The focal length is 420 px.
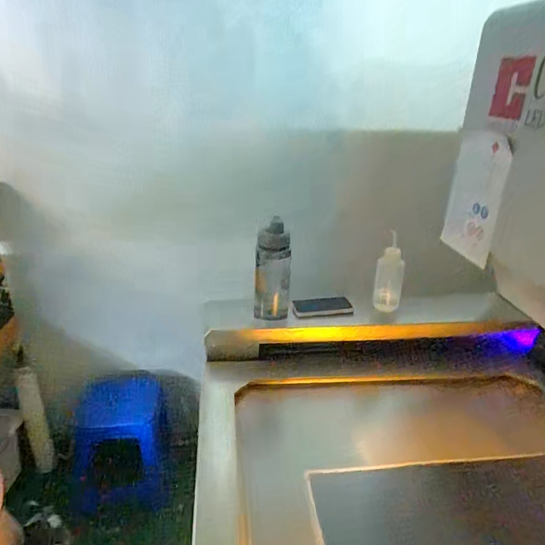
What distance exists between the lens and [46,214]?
1620 mm

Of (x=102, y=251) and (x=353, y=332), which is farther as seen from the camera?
(x=102, y=251)

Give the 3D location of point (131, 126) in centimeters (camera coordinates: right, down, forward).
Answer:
(-39.1, -40.4, 117.2)

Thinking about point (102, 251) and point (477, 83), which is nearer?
point (477, 83)

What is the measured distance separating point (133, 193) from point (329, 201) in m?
0.810

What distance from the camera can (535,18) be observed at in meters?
0.926

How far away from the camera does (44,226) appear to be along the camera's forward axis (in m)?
1.624

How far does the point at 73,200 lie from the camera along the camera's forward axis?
1.565 meters

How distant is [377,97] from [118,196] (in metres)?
0.931

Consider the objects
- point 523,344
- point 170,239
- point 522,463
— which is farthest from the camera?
point 170,239

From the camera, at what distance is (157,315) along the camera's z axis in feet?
6.380

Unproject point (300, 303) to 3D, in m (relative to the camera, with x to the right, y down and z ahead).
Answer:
(0.081, 0.089, 1.222)

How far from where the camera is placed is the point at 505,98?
913 mm

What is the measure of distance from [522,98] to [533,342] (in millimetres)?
657

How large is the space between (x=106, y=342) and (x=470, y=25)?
1812 mm

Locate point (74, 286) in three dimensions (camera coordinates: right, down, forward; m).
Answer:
(-0.838, 0.060, 1.793)

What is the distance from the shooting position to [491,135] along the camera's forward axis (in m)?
0.945

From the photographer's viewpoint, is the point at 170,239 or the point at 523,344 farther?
the point at 170,239

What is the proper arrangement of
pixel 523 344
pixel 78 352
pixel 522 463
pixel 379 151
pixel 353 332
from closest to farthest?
1. pixel 522 463
2. pixel 353 332
3. pixel 523 344
4. pixel 379 151
5. pixel 78 352

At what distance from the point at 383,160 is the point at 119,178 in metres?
0.928

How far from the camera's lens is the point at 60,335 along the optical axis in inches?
73.18

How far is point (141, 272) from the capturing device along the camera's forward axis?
179.8 cm

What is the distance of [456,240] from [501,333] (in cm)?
31.1
